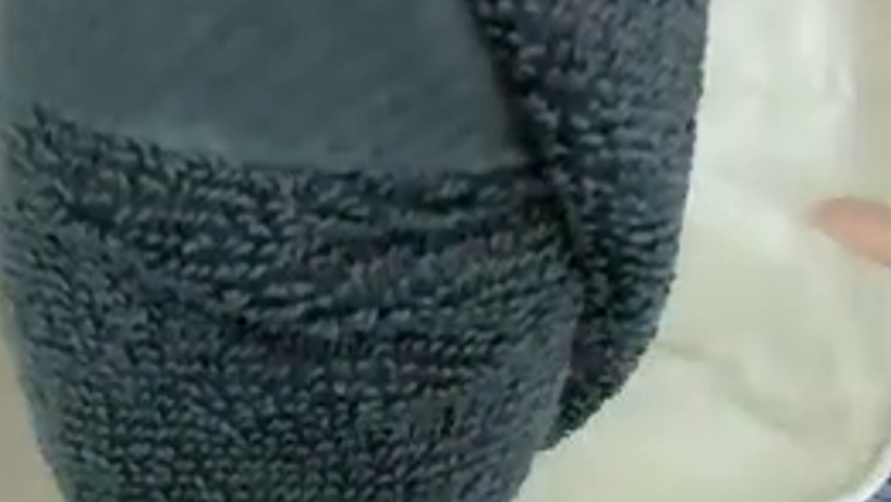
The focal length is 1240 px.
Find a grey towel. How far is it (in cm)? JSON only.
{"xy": [356, 315], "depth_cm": 9.6}
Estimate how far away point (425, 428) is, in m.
0.101
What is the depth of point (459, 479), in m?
0.104
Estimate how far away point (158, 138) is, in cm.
9.3
